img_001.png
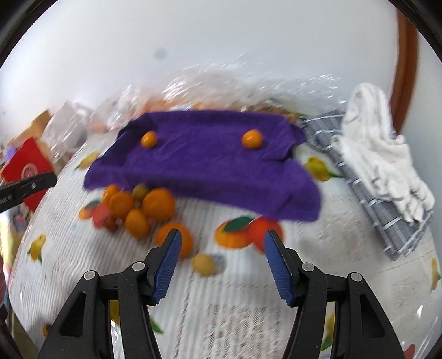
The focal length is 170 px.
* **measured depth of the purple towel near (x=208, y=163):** 0.282 m
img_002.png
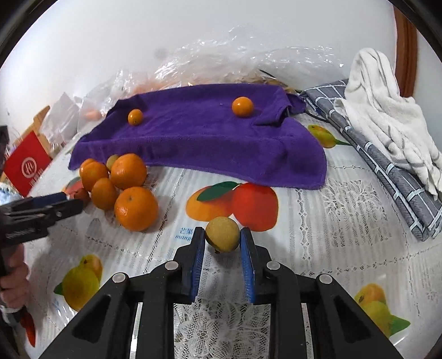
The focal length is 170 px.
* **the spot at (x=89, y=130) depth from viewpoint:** 0.359 m
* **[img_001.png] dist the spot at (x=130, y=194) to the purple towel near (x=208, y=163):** 0.132 m
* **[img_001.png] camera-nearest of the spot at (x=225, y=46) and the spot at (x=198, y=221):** the spot at (x=198, y=221)
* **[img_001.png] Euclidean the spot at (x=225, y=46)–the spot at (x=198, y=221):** 0.417 m
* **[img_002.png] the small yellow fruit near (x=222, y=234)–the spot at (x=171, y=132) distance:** 0.193 m
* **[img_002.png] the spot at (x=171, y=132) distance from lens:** 0.249 m
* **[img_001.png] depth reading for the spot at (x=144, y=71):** 0.420 m
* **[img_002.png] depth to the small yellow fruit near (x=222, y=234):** 0.106 m
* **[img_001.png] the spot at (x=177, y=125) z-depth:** 0.378 m
